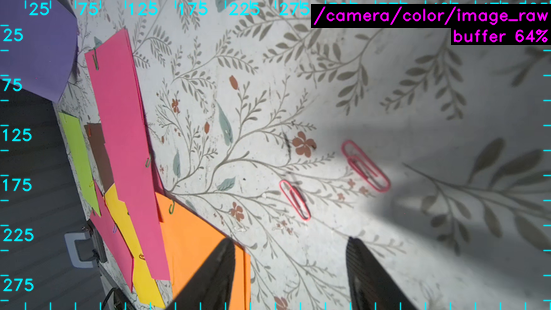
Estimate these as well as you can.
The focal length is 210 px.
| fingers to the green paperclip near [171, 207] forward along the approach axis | 112 millimetres |
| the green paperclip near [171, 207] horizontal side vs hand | left |
